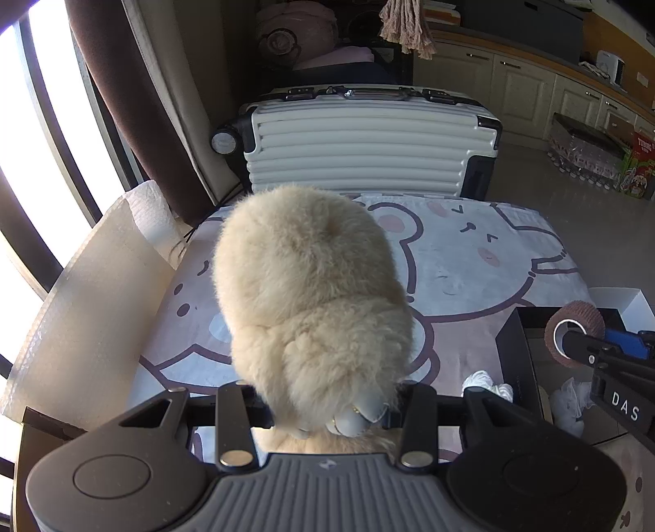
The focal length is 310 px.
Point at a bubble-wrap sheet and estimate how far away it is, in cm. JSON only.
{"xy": [94, 311], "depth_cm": 34.7}
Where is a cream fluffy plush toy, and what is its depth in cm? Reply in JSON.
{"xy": [311, 295], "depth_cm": 10.0}
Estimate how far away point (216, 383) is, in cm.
35.4
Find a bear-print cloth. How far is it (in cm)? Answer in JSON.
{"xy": [470, 262], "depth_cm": 44.5}
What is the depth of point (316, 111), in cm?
44.1
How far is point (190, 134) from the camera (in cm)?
43.5
